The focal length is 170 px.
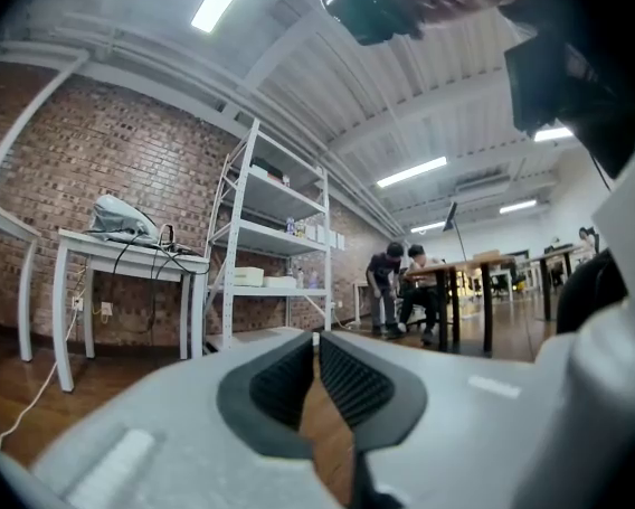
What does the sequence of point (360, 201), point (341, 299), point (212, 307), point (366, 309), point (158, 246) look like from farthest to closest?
point (360, 201) > point (366, 309) > point (341, 299) > point (212, 307) > point (158, 246)

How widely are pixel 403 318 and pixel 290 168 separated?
2052 mm

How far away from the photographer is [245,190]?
1270 millimetres

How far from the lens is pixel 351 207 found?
3.295m

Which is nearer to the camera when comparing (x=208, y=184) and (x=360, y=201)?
(x=208, y=184)

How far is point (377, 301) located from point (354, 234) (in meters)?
1.496

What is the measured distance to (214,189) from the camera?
136.4 centimetres

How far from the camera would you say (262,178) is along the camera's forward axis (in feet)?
3.695

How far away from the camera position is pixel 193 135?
1211mm

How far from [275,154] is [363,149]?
68.06 inches

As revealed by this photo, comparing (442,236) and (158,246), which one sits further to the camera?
(442,236)

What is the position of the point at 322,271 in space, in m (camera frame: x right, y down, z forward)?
(0.071, 0.235, 2.345)

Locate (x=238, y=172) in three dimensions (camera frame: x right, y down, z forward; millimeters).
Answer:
(-802, -841, 1519)

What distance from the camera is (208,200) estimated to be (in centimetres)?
131.8

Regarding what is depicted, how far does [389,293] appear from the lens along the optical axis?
2117mm

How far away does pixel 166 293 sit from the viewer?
963 mm

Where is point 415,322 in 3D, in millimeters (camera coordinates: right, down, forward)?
(1234, 859, 1905)

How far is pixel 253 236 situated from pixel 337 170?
6.106ft

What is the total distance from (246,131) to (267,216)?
115.8 centimetres

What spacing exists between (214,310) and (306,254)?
1.276 metres

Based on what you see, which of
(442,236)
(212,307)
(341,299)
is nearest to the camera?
(212,307)

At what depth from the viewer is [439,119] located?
1.706m
